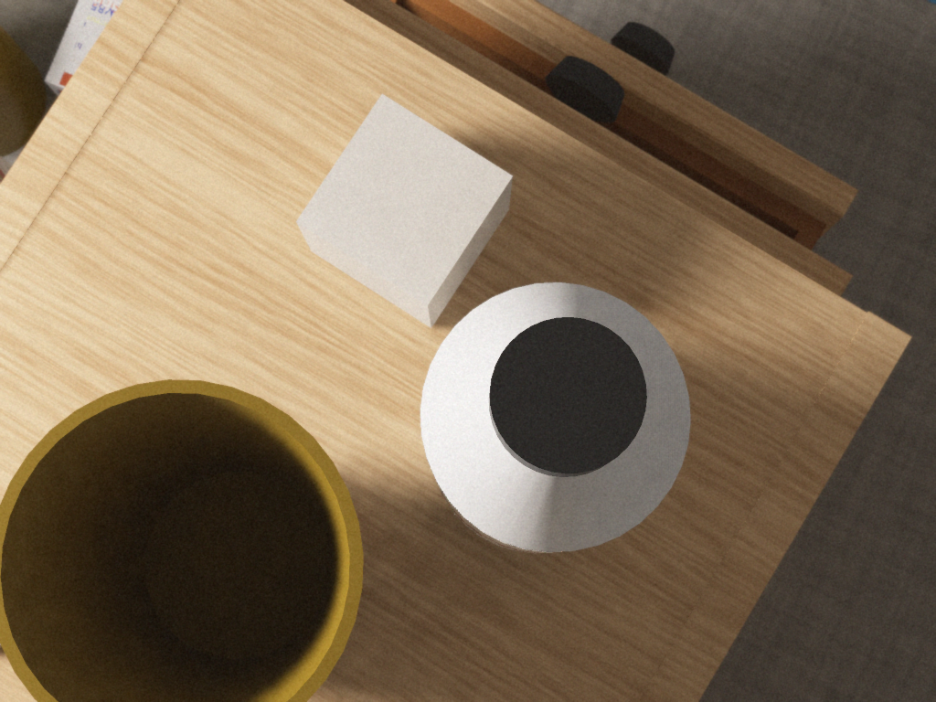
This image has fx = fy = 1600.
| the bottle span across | 6 cm |
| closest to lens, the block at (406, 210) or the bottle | the bottle |
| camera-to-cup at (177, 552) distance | 44 cm |
